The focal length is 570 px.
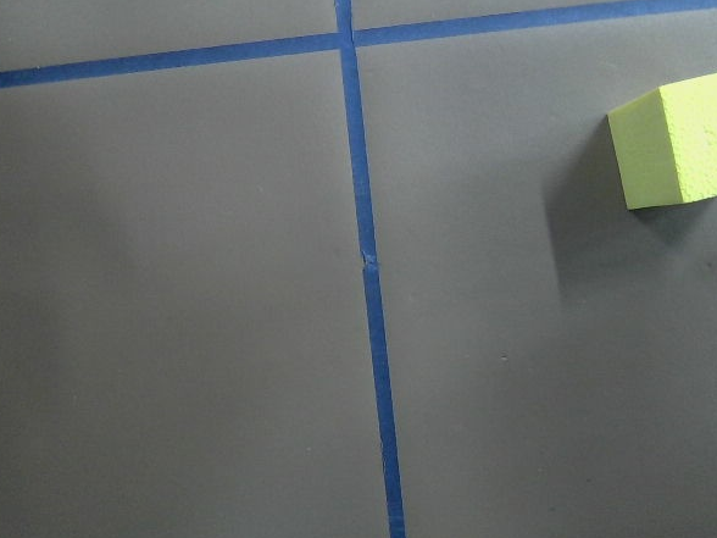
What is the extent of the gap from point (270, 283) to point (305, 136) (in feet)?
0.302

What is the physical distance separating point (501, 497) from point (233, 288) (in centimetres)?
21.2

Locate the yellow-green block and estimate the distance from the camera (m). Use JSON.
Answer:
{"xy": [681, 140], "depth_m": 0.281}

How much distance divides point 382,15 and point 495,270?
0.548 feet

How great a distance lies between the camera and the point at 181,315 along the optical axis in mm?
348

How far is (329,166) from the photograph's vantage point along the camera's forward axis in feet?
1.122

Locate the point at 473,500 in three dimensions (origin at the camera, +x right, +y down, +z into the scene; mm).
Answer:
(72, 145, 357)

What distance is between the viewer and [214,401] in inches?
13.87

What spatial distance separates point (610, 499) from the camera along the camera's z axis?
357 millimetres

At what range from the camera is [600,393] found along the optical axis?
0.353m

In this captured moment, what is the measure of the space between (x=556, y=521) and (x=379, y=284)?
18.6 cm

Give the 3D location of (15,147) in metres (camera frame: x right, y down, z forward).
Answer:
(-0.208, -0.074, 0.340)

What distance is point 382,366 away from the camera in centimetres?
35.1

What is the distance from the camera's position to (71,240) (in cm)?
34.5

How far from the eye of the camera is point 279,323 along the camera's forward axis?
1.145 ft
